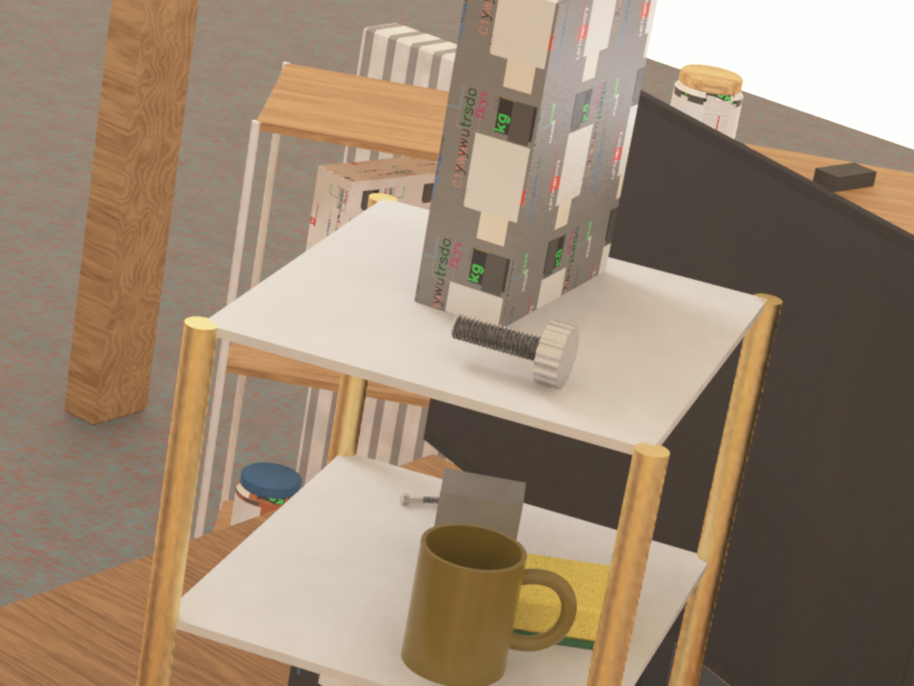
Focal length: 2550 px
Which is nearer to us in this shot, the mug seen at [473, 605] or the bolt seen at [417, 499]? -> the mug
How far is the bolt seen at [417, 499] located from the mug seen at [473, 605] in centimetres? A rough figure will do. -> 26 cm
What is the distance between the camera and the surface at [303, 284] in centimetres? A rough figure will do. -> 159 cm
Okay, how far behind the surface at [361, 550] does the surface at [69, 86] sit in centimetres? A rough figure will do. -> 416 cm
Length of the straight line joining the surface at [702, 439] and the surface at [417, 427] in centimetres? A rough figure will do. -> 192 cm
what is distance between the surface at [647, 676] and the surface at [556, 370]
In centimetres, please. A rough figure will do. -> 57 cm
